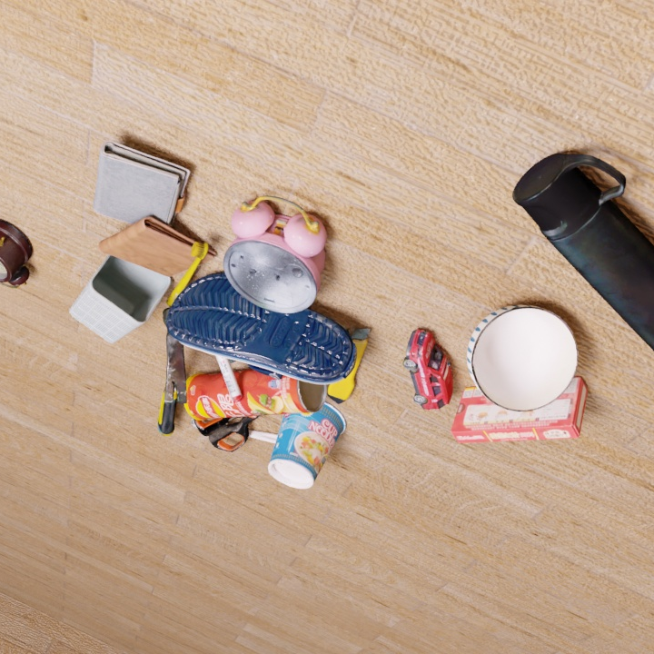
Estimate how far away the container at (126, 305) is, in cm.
113.3
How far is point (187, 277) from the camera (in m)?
1.067
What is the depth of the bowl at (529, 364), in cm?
92.5
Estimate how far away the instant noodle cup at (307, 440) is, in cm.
122.0
